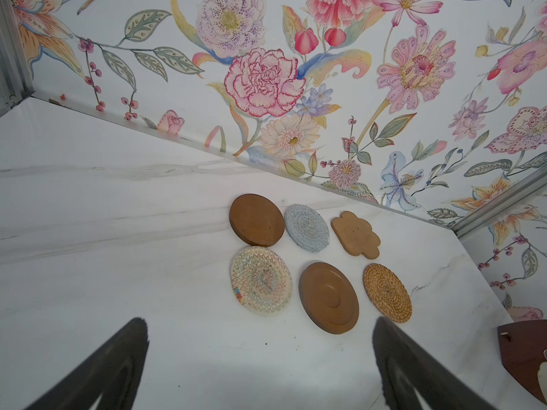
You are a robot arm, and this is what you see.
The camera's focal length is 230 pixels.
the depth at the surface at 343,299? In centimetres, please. The depth is 40.6 cm.
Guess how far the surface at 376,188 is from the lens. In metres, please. Looks like 0.684 m.
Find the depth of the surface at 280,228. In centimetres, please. It's 43.9 cm away.
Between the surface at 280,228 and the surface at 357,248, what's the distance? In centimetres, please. 18.4 cm
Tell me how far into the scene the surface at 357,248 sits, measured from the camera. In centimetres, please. Depth: 50.7 cm.
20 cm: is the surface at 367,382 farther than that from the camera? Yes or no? yes
